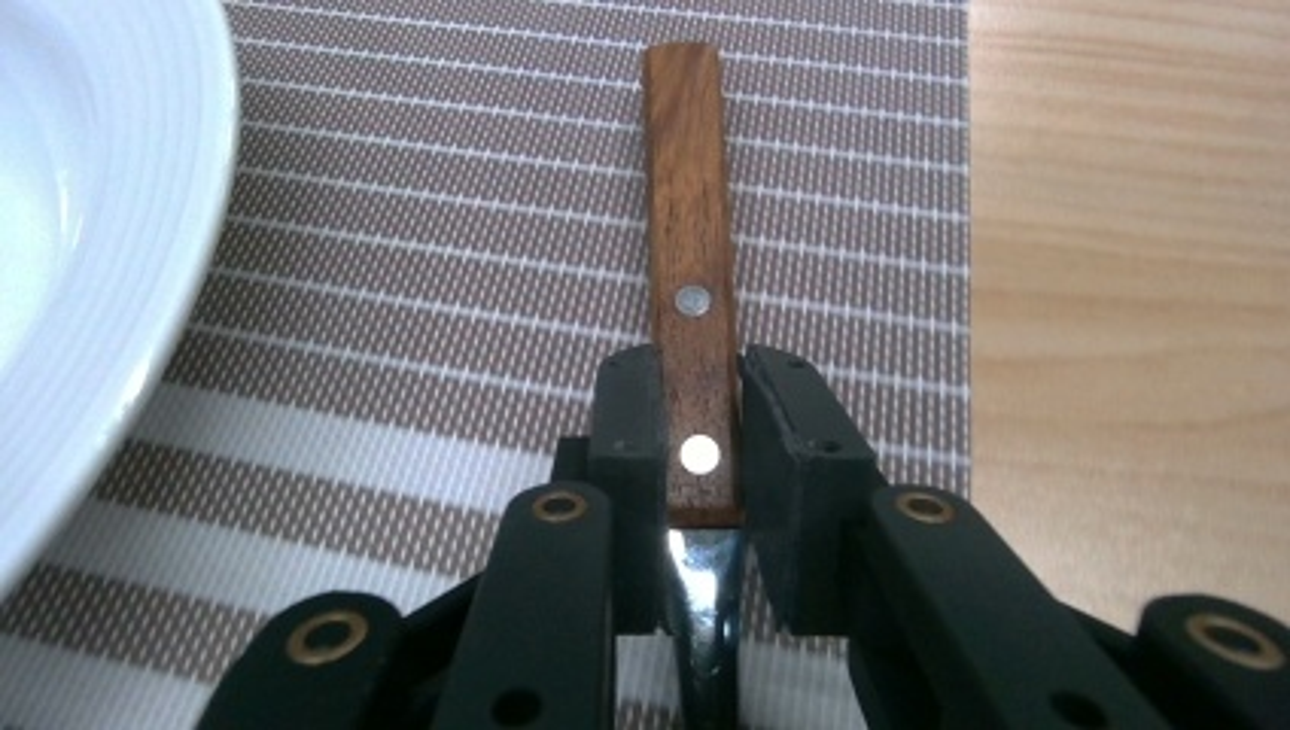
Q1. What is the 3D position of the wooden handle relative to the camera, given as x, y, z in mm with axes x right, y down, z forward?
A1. (7, -16, 99)

